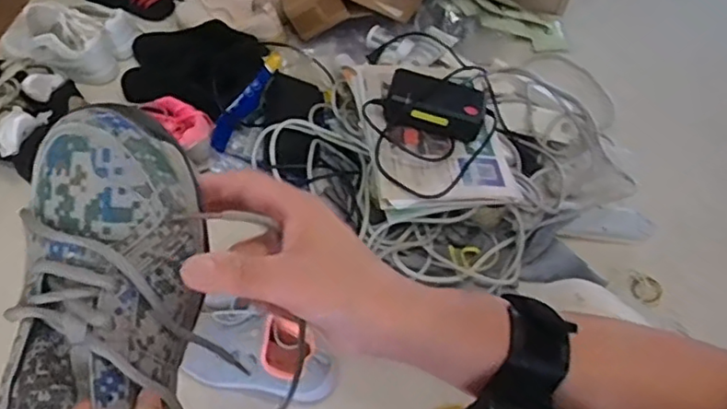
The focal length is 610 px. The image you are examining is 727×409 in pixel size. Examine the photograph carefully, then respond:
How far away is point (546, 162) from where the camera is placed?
1.111 metres

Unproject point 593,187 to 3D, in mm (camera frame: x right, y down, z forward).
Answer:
(388, -31, 1083)

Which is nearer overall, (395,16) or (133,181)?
(133,181)

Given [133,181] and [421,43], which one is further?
[421,43]

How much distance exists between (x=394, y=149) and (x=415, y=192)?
0.080 meters

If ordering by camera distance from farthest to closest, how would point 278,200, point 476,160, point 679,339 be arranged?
point 476,160 > point 679,339 > point 278,200

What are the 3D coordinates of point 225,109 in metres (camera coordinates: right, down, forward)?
(-0.242, -0.168, 1.059)

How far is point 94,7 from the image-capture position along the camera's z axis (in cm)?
116.6

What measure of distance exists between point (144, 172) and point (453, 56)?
38.22 inches

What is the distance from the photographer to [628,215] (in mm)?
1073

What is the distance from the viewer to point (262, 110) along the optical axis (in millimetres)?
1120

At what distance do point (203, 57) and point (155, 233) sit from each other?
0.852 metres

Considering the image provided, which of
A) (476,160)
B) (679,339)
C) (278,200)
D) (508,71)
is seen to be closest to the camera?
(278,200)

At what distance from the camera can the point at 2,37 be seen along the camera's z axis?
1210mm

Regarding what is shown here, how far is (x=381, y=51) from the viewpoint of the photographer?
1233mm

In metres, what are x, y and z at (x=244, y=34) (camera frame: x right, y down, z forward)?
(-0.231, -0.330, 1.163)

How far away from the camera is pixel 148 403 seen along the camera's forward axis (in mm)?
299

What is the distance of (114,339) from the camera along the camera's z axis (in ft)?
0.936

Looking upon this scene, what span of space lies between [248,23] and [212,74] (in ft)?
0.631

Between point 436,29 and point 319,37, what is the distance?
245 mm

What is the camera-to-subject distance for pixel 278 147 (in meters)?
1.021

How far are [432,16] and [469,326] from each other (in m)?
1.014

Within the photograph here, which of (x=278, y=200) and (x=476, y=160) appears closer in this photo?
(x=278, y=200)
